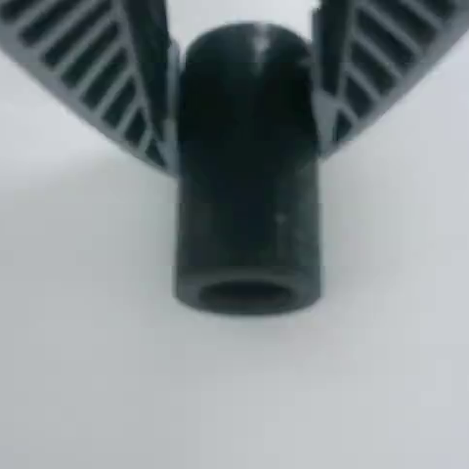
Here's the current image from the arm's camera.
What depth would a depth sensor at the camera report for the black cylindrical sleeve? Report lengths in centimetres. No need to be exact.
I'd say 8 cm.

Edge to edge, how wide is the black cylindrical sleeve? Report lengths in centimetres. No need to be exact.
About 3 cm.

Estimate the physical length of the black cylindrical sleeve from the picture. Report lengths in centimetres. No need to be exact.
Estimated 6 cm.

